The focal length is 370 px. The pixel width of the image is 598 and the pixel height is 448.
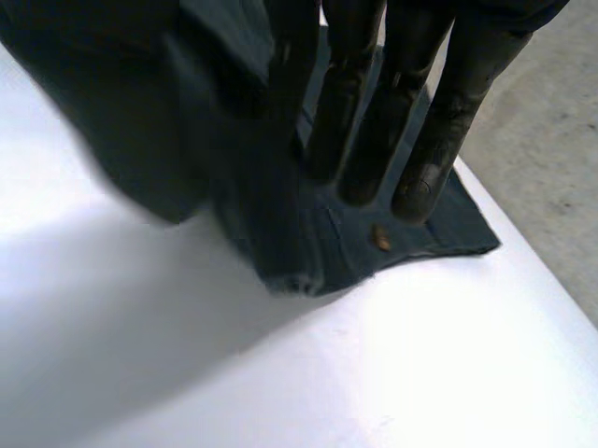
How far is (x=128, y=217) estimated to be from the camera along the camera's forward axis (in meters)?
0.18

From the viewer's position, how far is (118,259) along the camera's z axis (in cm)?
16.7

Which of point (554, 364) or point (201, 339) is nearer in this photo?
point (201, 339)

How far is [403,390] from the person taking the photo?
212 millimetres

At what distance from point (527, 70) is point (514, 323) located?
0.43 meters

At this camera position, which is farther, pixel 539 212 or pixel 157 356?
pixel 539 212

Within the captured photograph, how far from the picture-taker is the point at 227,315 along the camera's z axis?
0.18m

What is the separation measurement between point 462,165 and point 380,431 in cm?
55.3

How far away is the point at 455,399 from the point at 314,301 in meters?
0.12

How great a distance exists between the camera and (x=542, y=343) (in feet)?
1.23

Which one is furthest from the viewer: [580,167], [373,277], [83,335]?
[580,167]

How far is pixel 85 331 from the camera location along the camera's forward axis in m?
0.14

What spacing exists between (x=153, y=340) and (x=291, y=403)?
0.07 metres

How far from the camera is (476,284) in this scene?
36.6 centimetres

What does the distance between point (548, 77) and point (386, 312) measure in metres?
0.53

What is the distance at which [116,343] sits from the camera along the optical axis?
14.5 centimetres

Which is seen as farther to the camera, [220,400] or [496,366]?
[496,366]

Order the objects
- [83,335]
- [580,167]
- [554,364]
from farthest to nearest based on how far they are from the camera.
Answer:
1. [580,167]
2. [554,364]
3. [83,335]

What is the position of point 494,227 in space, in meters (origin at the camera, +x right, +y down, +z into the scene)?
(0.299, 0.010, 0.549)

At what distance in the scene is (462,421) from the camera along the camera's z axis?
226mm

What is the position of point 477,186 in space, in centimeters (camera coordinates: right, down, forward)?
(30.9, -5.9, 62.1)

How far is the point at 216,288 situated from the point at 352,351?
0.282 ft

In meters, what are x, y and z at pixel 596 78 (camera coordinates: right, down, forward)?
(0.431, -0.204, 0.523)
